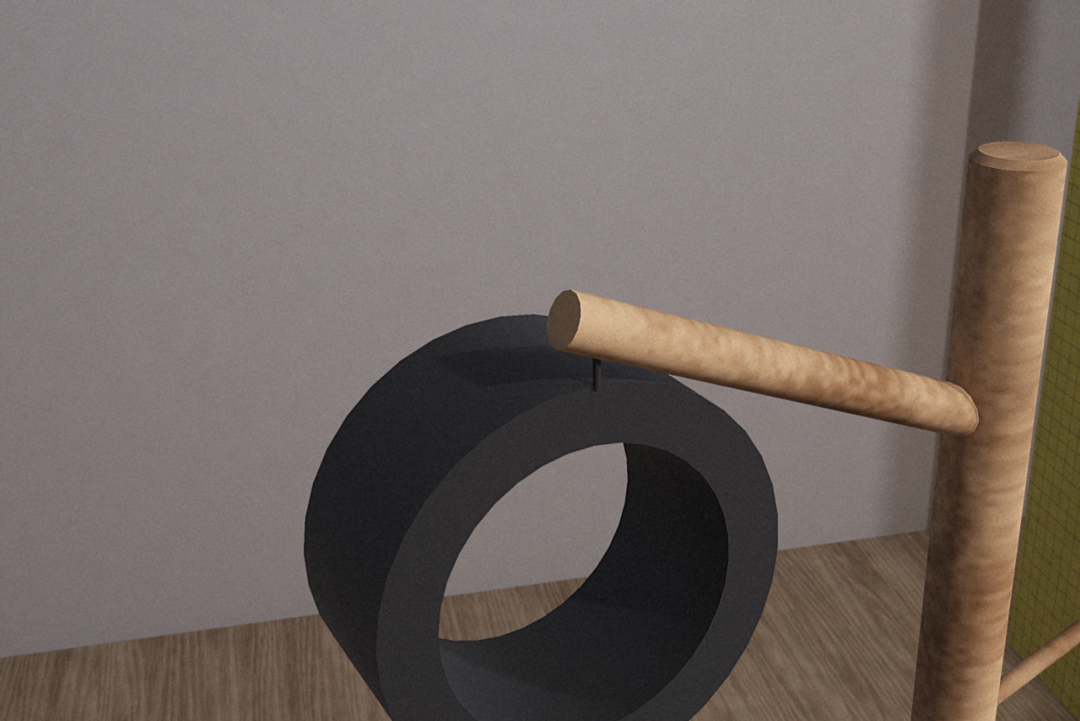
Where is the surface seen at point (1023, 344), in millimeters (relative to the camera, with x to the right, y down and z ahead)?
(118, -4, 353)

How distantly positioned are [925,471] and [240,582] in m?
1.377

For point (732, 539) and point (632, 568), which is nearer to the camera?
point (732, 539)

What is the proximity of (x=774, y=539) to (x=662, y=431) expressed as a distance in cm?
4.9

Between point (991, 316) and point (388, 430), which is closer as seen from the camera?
point (388, 430)

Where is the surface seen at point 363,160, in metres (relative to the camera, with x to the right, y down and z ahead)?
(-0.297, -0.335, 2.437)

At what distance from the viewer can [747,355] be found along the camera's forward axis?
32.2 centimetres

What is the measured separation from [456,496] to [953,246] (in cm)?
260.8

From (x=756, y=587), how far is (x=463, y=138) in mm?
2159

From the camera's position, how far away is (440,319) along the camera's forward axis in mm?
2575

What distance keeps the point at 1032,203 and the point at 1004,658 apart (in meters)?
2.414

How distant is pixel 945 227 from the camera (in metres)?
2.753

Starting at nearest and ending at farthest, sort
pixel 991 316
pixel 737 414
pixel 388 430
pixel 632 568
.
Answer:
pixel 388 430
pixel 991 316
pixel 632 568
pixel 737 414

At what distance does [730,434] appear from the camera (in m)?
0.336

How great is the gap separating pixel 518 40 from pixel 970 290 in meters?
2.140

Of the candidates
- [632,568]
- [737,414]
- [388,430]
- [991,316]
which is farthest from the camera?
[737,414]

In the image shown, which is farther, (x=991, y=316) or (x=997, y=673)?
(x=997, y=673)

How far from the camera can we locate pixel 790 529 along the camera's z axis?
2925mm

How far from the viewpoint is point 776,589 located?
110.13 inches

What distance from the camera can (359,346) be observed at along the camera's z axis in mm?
2558

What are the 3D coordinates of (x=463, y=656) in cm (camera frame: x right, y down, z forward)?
(-2.0, 7.6, 37.2)

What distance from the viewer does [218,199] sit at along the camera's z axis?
2.403 metres

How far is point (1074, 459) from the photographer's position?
234.1 cm
